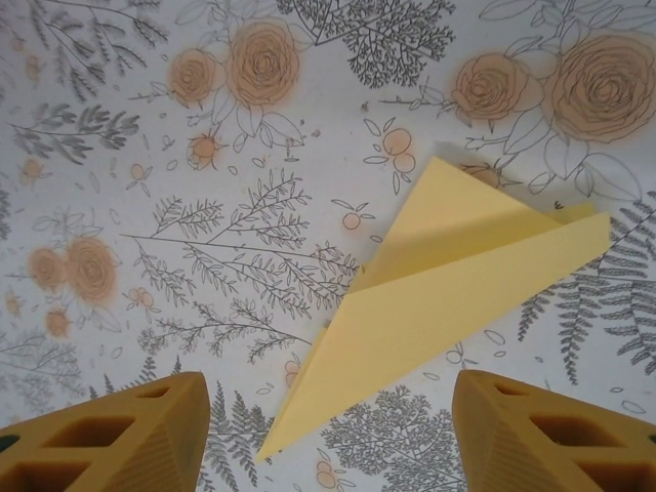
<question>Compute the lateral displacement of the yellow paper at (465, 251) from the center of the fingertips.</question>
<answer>Right 56 mm.</answer>
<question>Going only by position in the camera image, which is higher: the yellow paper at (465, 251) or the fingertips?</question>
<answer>The yellow paper at (465, 251).</answer>
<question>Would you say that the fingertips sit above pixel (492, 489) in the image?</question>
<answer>Yes.</answer>
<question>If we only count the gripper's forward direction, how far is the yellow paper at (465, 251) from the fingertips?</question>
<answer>79 mm.</answer>
